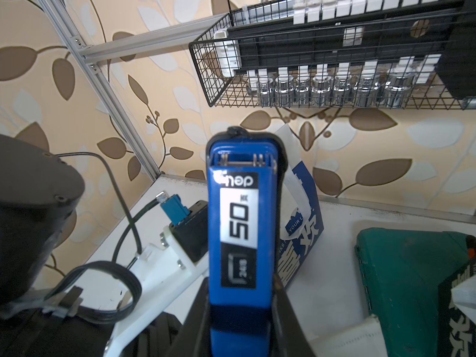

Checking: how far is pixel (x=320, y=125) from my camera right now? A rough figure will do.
18 inches.
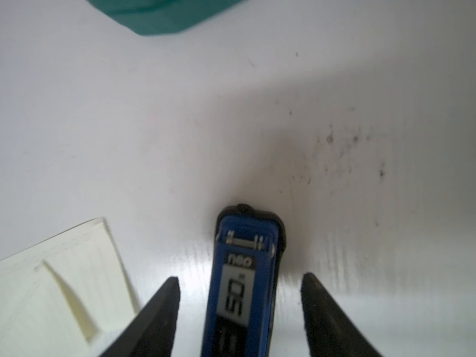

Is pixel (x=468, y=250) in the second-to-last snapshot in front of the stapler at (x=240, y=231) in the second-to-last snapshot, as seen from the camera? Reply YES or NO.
NO.
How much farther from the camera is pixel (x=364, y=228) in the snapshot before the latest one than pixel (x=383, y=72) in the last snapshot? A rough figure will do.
14 inches.
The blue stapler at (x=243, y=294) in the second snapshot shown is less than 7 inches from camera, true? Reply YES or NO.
YES.
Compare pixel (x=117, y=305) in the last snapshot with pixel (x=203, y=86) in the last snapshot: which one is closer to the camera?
Pixel (x=203, y=86) in the last snapshot.
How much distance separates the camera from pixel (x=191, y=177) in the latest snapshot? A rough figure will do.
5 inches.
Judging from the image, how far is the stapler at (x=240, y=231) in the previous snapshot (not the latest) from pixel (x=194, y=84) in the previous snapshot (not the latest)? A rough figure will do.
20 inches.
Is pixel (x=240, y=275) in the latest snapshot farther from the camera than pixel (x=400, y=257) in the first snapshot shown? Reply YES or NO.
NO.
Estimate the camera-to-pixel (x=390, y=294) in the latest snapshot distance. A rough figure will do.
5 inches.
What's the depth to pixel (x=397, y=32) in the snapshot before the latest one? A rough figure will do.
8 inches.
